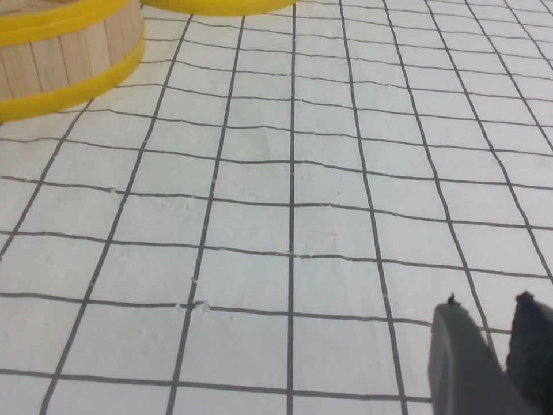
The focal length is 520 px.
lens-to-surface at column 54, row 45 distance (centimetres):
34.4
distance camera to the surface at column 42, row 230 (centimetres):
27.9
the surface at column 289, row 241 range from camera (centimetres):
28.7
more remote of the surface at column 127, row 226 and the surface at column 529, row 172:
surface at column 529, row 172
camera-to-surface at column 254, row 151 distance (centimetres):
34.8
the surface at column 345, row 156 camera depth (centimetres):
35.3
